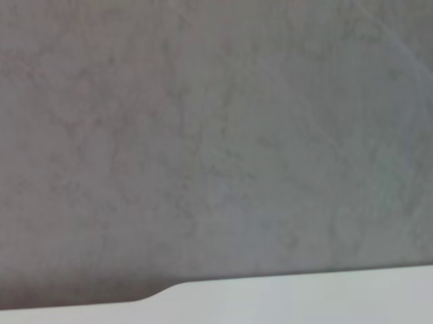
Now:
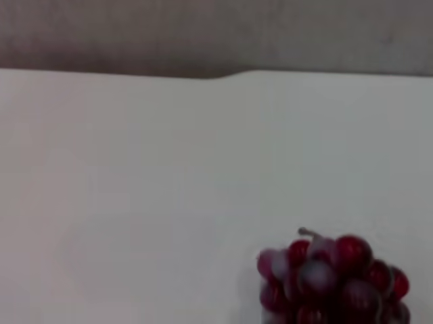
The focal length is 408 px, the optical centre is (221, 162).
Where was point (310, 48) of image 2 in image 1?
[226, 261]
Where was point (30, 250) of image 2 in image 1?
out of view
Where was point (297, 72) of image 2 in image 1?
[218, 284]
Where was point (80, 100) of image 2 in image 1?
out of view
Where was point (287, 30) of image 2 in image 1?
[202, 249]
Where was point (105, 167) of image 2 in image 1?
out of view
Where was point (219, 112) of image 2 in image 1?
out of view
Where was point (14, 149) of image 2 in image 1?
out of view
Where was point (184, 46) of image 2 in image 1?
[107, 273]
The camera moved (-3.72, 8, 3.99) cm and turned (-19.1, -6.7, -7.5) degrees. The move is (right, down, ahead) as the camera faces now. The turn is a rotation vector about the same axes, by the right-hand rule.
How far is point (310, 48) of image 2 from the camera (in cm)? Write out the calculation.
Match in image 1: (226, 261)
Lens distortion: small
With the camera's turn undone = (226, 261) rotated by (19.1, 6.7, 7.5) degrees = (270, 126)
Shift in y = 126 - 48 = 78 px
Pixels from centre = 126 - 162 = -36 px
Depth = (focal length · move down - pixels from centre · move ahead) / shift = (408 · 8 - (-36) · 3.99) / 78 = (3264 - (-143.64)) / 78 = 3407.64 / 78 = 43.7 cm
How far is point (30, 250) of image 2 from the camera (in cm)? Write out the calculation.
Match in image 1: out of view, so can't triangulate
Depth by eye ≈ 29.6 cm
